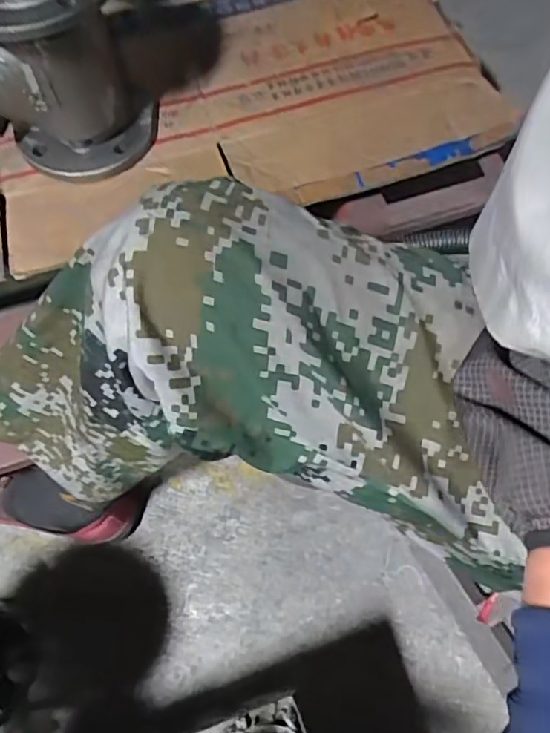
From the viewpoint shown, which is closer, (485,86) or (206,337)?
(206,337)

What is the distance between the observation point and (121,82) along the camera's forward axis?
705 millimetres

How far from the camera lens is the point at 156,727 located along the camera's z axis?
0.574 metres

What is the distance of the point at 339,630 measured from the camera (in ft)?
1.992

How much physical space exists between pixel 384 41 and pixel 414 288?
63.1 centimetres

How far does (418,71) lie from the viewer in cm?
77.3

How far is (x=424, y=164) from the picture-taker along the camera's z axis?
0.694m

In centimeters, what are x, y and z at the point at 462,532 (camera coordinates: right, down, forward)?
(11.5, 10.2, 34.2)

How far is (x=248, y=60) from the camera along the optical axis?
780mm

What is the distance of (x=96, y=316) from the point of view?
0.334 meters

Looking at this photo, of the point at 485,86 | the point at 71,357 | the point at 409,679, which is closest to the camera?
the point at 71,357

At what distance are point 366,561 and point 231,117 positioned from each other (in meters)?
0.582

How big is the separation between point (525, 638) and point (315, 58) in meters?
0.765

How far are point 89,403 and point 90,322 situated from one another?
8.0 centimetres

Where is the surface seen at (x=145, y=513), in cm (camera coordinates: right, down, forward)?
(-15.2, 17.3, 65.9)

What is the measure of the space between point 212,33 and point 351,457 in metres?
0.675

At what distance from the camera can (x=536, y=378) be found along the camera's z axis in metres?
0.267

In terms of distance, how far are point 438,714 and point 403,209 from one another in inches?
22.12

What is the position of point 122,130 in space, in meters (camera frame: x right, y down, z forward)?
(-0.190, -0.292, 0.708)

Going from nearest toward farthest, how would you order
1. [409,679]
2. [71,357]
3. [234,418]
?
[234,418] → [71,357] → [409,679]

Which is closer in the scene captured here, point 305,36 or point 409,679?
point 409,679

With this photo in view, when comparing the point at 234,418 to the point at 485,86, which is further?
the point at 485,86

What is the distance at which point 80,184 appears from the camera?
0.683 m
